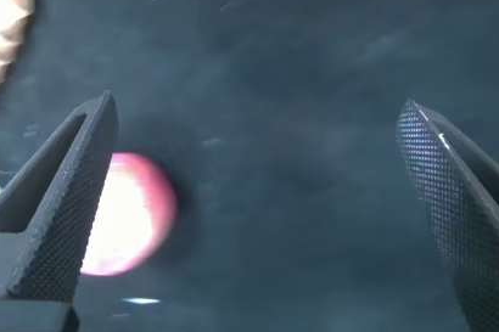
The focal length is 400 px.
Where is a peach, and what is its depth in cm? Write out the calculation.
Location: (127, 210)
Opposite edges: (119, 274), (151, 161)
Size in the image = √((151 - 119)² + (274 - 161)²) = 117 px
Actual size ≈ 7.1 cm
Depth = focal length · actual size / size in the image = 400 · 7.1 / 117 = 24.3 cm
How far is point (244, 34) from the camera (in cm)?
24.6
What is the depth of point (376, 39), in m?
0.234
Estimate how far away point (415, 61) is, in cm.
23.3
